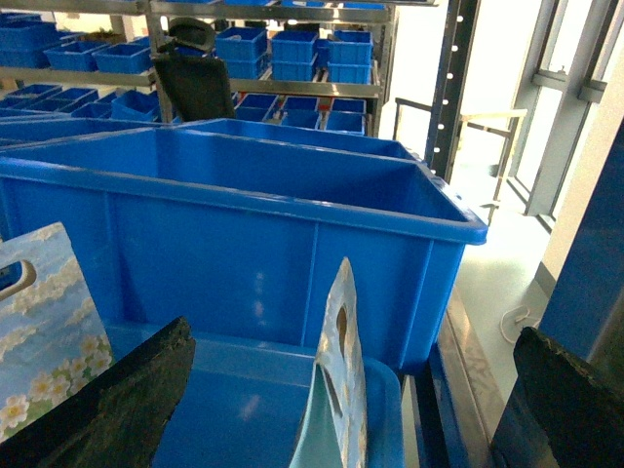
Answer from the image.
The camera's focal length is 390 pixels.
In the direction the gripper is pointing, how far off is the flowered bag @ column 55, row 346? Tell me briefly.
Approximately 12.9 cm.
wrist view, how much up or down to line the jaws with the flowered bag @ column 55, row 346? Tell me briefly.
A correction of 13.9 cm down.
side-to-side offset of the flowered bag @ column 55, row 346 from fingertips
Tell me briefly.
Roughly 20.6 cm left for the flowered bag @ column 55, row 346.
